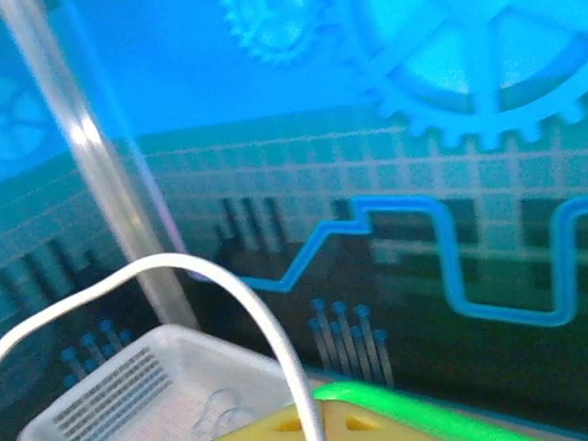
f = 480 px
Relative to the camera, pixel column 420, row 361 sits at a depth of sixty-two centimetres.
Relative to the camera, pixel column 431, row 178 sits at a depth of forty-nine centimetres.
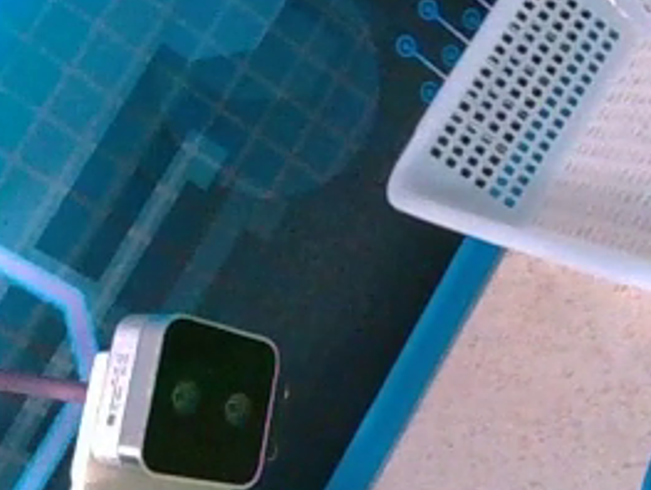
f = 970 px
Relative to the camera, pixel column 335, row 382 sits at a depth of seventy-nine centimetres.
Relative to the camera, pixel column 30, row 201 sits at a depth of sixty-eight centimetres.
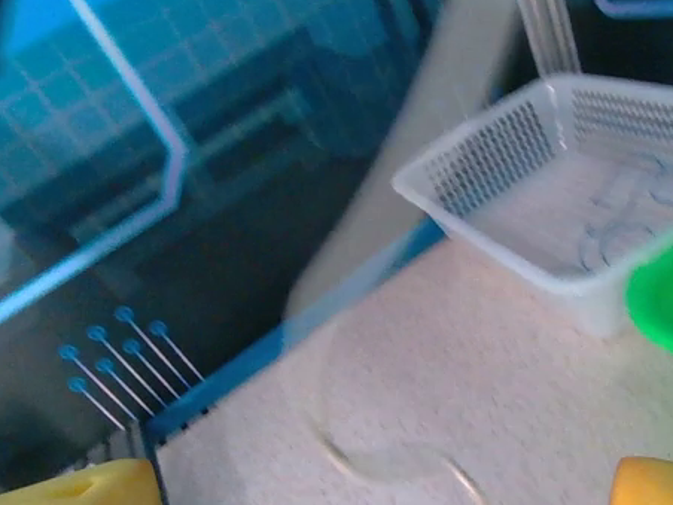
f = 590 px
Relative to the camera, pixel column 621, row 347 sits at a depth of forty-eight centimetres.
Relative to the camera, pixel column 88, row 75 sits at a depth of sixty centimetres.
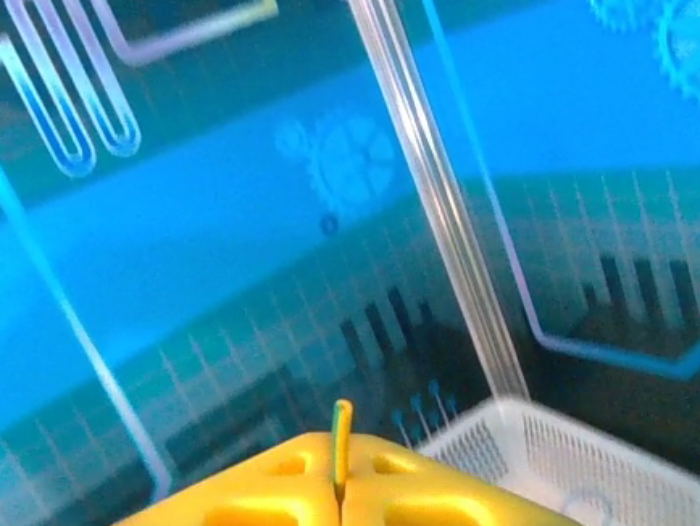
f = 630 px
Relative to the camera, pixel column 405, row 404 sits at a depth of ninety-one centimetres.
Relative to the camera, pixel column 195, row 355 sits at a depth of seventy-four centimetres.
